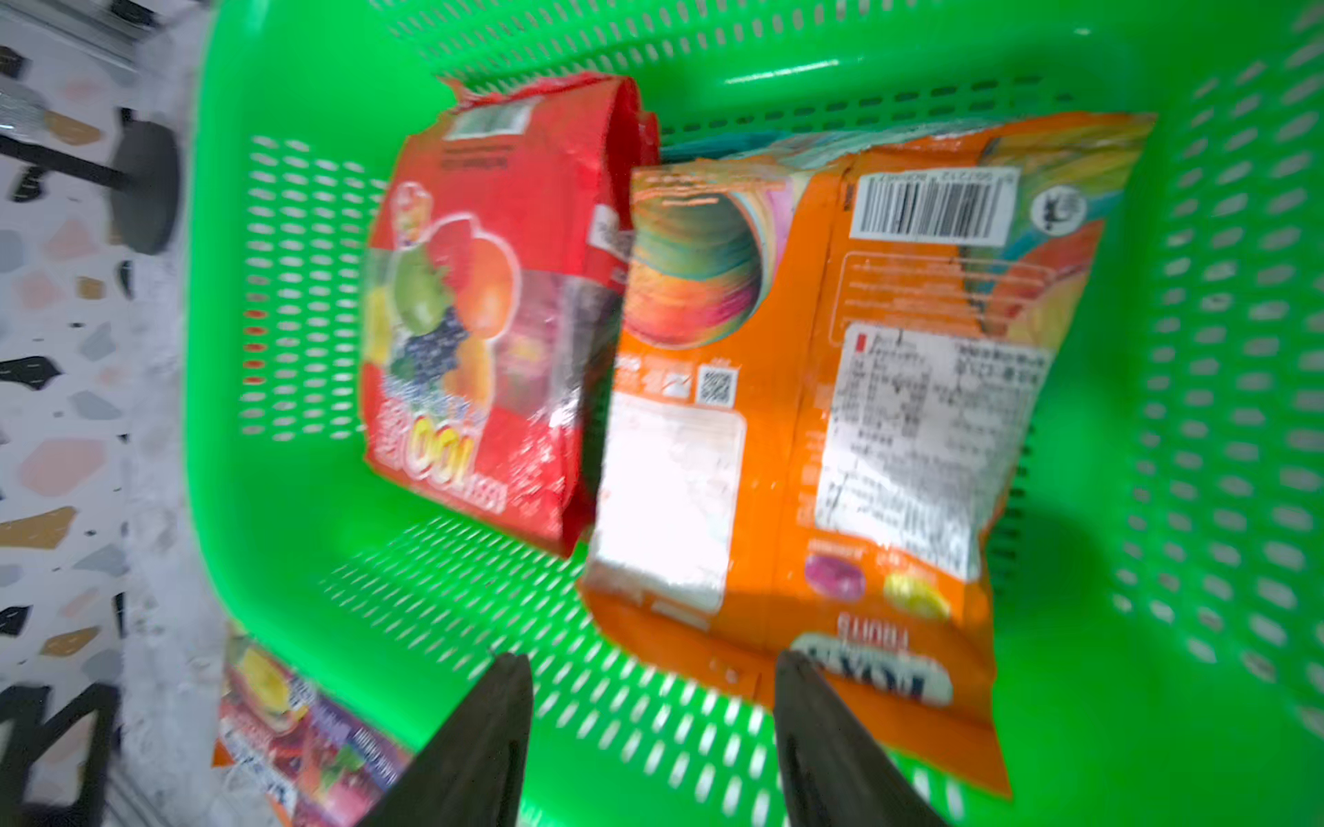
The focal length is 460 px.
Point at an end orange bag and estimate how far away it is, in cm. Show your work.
Location: (857, 273)
Endpoints: (617, 358), (1022, 444)
Size in pixels = √((1022 - 617)² + (444 - 358)²) = 414 px
True size ≈ 11.6 cm
Depth = focal length · true size / size in pixels = 460 · 11.6 / 414 = 12.9 cm
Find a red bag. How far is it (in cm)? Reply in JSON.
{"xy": [498, 256], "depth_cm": 17.2}
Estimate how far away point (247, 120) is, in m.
0.201
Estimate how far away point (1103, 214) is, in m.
0.108
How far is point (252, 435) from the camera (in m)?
0.216
